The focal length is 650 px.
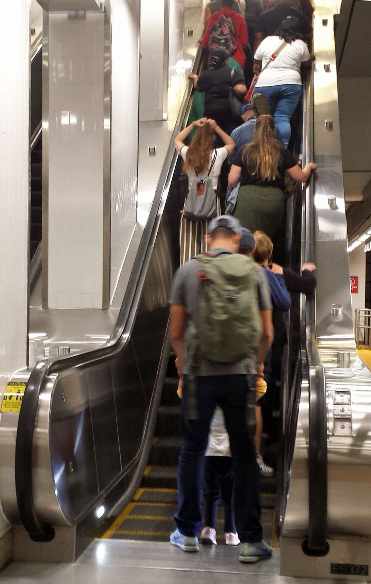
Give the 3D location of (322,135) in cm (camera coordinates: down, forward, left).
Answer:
(-159, 658, -140)

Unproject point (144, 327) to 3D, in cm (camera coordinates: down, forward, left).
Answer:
(30, 535, 34)

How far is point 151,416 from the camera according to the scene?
511 cm

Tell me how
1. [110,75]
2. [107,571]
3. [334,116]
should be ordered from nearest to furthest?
[107,571] < [110,75] < [334,116]

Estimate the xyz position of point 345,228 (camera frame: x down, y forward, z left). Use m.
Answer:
(-0.51, 5.16, -1.28)

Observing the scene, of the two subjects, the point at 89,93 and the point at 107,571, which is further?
the point at 89,93

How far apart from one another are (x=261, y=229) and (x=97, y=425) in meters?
2.35

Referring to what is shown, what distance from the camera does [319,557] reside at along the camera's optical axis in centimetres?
297

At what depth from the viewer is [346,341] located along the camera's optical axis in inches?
167

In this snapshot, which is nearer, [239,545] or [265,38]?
[239,545]

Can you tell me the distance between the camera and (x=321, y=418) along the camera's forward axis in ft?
9.73

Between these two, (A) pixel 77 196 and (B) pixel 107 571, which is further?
(A) pixel 77 196

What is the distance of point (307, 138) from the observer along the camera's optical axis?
6.61 meters

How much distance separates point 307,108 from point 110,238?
3.27 m

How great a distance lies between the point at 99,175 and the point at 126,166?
632 mm

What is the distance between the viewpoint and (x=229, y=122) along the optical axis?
751 centimetres

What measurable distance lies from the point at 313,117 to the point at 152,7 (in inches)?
107

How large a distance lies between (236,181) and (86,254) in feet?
4.54

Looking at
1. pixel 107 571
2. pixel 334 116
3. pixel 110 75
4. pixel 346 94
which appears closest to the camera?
pixel 107 571

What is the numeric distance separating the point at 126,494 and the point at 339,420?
1857 mm

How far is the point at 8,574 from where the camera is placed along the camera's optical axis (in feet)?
9.59

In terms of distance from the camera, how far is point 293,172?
5402mm

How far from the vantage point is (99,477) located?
374 centimetres
